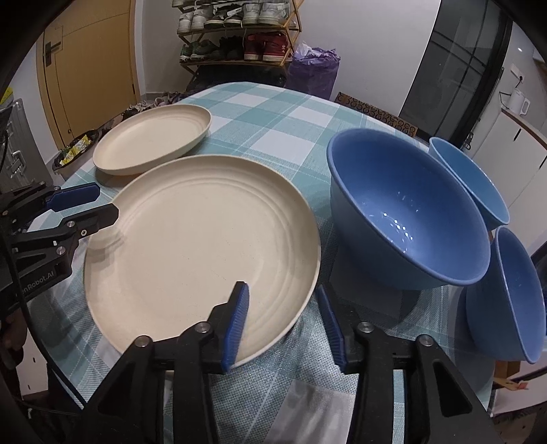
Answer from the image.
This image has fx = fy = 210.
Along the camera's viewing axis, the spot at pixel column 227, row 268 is 155 millimetres out.
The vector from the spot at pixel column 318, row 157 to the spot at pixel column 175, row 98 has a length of 1433 millimetres.
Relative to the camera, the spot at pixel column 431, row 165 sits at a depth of 177 millimetres.
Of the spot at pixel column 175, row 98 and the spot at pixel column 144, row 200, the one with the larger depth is the spot at pixel column 175, row 98.
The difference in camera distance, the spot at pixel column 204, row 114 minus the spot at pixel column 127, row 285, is 144 millimetres.
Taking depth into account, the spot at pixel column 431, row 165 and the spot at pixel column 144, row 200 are 305 millimetres apart.
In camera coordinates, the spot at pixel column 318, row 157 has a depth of 277 millimetres.
